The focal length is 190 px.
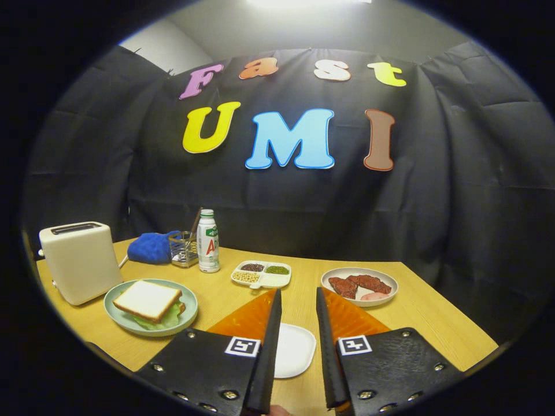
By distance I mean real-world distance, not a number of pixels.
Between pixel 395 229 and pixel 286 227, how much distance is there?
17.56 inches

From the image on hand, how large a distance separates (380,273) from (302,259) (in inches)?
11.68

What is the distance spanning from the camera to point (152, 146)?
89.6 cm

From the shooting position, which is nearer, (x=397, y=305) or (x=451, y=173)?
(x=397, y=305)

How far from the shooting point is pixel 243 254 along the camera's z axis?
70.6 centimetres

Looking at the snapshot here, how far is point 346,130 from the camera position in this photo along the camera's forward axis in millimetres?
671

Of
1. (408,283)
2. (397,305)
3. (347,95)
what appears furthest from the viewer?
(347,95)

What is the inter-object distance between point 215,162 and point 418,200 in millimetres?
885

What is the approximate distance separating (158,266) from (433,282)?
1.105 m

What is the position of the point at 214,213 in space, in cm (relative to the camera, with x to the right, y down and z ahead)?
(-27.5, 2.5, 79.6)

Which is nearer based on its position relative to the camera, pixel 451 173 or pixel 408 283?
pixel 408 283

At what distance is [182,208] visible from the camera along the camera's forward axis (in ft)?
2.742

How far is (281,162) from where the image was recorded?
728 mm

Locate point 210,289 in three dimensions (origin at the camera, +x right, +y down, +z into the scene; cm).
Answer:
(-17.4, 22.7, 41.3)

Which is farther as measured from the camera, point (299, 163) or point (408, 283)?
point (299, 163)

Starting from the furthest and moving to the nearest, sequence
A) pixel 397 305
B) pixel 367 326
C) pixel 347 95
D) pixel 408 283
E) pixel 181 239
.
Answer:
pixel 347 95 → pixel 181 239 → pixel 408 283 → pixel 397 305 → pixel 367 326

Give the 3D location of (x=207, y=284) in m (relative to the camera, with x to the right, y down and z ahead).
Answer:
(-0.190, 0.226, 0.438)

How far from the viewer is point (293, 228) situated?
0.729 meters

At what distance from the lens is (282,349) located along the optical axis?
0.672 feet

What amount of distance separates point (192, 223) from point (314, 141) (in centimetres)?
67.0

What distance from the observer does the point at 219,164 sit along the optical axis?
79.5cm

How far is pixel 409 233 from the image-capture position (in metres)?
0.628

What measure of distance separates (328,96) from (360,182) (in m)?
0.480
